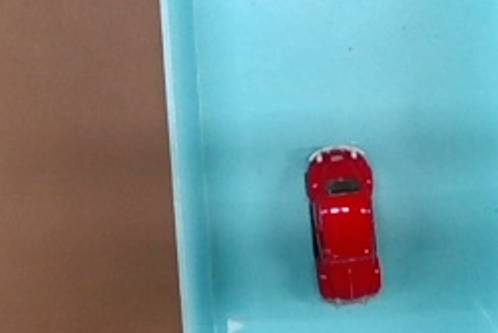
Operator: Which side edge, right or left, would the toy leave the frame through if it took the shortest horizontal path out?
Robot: right
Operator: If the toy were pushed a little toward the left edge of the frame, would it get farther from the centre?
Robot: no
